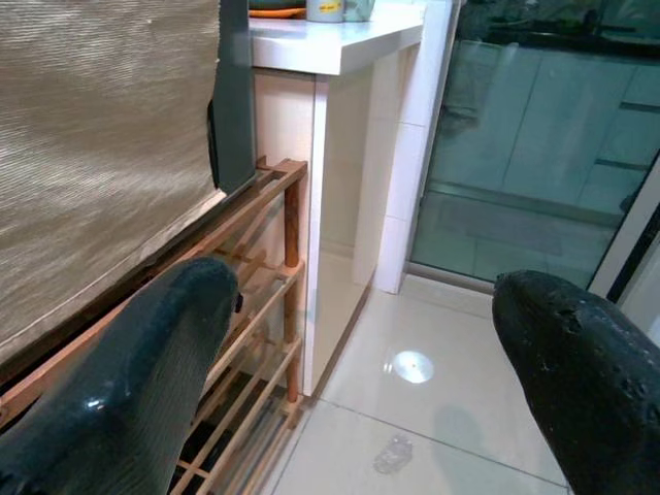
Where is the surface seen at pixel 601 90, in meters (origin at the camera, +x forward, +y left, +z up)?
(1.060, -0.696, 0.385)

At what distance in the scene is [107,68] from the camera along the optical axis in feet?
0.910

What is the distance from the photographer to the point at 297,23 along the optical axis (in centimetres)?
81.8

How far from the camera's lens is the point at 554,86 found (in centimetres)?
109.6

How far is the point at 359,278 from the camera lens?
108.3 cm

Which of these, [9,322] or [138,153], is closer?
[9,322]

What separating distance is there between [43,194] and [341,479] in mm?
816

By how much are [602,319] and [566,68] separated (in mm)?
1232

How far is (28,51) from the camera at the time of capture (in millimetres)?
229

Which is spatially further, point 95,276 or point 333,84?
point 333,84

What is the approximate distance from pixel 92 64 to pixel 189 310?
10.24 inches

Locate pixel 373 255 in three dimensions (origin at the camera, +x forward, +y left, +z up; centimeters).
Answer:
(121.3, -12.8, -4.2)

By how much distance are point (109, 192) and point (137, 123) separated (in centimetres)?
5.7

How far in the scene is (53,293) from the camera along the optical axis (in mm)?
283

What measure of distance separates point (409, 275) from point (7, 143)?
1.298 m

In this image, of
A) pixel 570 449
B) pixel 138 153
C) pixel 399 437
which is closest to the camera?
pixel 570 449

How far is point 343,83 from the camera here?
618 mm

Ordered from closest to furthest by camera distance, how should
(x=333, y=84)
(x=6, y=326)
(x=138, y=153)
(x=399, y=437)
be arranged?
1. (x=6, y=326)
2. (x=138, y=153)
3. (x=333, y=84)
4. (x=399, y=437)

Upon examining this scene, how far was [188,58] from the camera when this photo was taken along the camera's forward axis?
348 mm

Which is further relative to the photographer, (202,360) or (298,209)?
(298,209)

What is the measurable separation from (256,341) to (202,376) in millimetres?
706

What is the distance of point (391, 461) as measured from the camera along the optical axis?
2.909ft

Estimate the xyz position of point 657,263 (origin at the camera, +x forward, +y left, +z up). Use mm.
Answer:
(1139, -901, -63)
